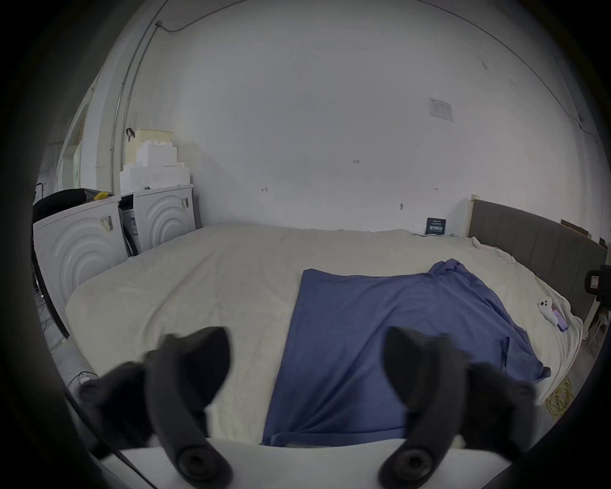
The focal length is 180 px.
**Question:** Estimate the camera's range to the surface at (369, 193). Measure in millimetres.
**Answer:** 1130 mm, roughly.

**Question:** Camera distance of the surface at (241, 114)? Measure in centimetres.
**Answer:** I'd say 106.3 cm.

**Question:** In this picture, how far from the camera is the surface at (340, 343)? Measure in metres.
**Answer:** 0.310 m from the camera.

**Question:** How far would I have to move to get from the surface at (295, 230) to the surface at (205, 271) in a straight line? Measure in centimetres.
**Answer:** Best guess: 63.2 cm.

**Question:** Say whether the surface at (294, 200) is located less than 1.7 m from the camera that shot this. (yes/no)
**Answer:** Yes

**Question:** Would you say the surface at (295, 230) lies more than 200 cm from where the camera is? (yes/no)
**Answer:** No

